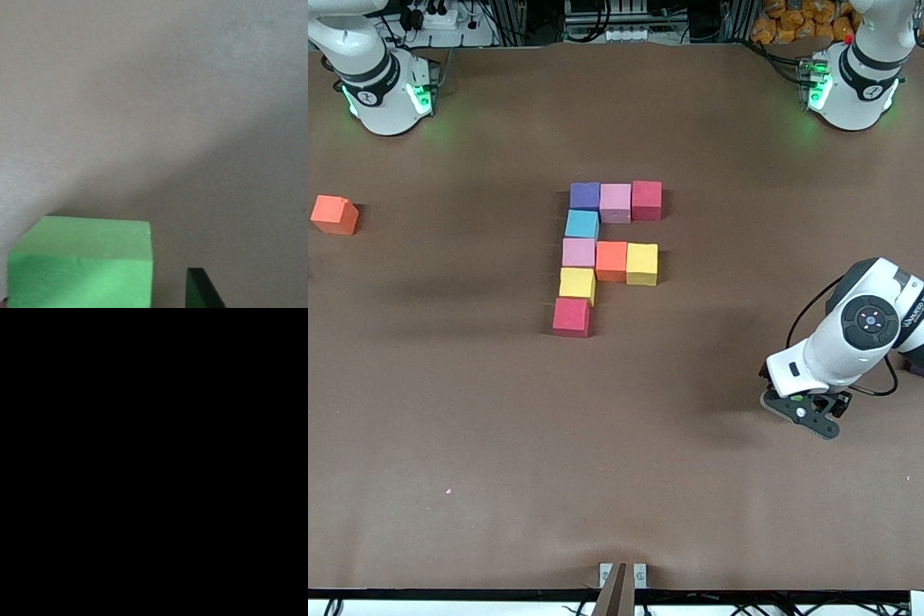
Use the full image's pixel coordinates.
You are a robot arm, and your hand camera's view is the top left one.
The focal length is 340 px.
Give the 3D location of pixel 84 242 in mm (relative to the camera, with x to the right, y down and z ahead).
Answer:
(-31, 40, 149)

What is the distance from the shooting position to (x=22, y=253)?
0.130m

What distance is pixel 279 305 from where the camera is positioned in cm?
20.3

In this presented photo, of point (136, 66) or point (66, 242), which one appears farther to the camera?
point (136, 66)

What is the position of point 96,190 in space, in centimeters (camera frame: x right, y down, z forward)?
(-3.3, 2.1, 19.0)

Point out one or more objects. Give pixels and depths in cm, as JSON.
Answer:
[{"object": "green block", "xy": [80, 289], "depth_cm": 13.2}]

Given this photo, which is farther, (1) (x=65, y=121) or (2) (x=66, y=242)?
(1) (x=65, y=121)

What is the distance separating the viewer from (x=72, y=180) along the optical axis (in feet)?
0.619

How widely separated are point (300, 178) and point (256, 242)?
0.143ft

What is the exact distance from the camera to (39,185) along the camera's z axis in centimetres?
18.7

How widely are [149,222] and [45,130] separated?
0.079 m

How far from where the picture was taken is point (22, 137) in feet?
0.606

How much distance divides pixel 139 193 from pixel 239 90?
8.0 cm

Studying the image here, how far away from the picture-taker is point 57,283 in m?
0.131

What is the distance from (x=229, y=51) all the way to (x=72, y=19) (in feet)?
0.290

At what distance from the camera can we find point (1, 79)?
0.182m

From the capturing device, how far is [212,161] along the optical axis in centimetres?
19.5
